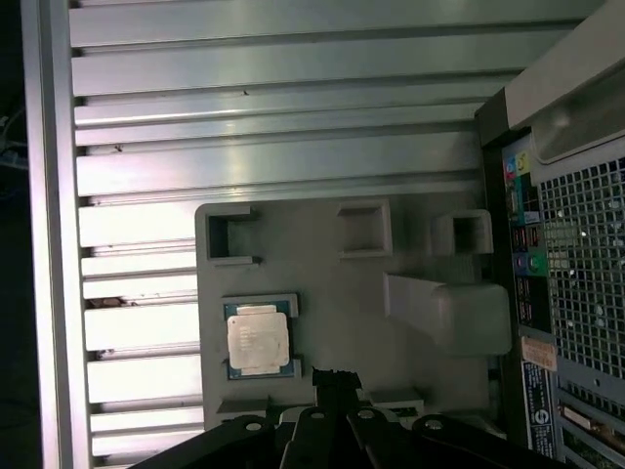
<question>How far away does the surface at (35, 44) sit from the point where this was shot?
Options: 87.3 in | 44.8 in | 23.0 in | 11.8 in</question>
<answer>11.8 in</answer>
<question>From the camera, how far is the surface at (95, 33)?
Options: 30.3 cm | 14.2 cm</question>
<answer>30.3 cm</answer>
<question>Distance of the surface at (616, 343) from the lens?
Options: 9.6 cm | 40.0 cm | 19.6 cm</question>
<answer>19.6 cm</answer>
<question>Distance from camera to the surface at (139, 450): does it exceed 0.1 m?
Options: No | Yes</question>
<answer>Yes</answer>
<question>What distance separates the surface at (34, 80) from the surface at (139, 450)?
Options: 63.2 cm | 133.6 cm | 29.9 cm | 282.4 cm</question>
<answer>29.9 cm</answer>
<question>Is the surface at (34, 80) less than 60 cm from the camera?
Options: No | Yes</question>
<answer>Yes</answer>
